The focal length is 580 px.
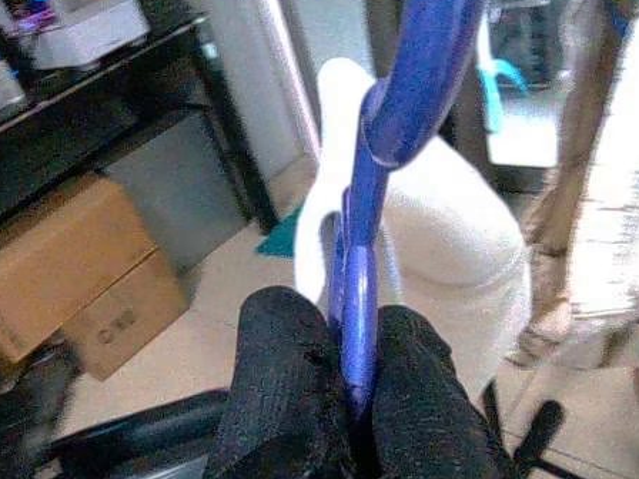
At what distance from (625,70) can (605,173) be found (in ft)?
0.205

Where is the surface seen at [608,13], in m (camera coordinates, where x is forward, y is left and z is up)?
(0.418, -0.200, 0.157)

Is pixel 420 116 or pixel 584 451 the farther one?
pixel 584 451

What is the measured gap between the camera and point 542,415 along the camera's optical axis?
1.007 metres

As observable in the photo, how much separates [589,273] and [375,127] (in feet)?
1.249

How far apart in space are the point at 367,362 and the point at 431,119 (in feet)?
0.102

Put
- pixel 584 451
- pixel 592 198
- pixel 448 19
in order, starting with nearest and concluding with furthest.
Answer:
pixel 448 19, pixel 592 198, pixel 584 451

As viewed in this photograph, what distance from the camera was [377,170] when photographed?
75 millimetres

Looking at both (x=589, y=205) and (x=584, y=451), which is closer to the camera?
(x=589, y=205)

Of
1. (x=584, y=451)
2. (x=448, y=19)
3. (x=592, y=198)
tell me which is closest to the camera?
(x=448, y=19)

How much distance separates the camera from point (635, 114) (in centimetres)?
35.4

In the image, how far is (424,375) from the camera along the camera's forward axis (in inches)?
2.86

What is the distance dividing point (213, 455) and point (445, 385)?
0.030 meters

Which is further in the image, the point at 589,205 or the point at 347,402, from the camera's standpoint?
the point at 589,205

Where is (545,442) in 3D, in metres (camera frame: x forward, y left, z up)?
(0.968, -0.378, -0.341)

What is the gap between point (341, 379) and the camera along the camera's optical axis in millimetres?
72

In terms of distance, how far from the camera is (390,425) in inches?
2.59

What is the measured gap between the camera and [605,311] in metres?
0.409

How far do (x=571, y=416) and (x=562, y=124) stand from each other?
2.305ft

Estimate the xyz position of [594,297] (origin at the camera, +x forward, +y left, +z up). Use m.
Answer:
(0.408, -0.190, -0.040)

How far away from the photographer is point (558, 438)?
39.08 inches

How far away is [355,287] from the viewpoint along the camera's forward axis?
81 millimetres
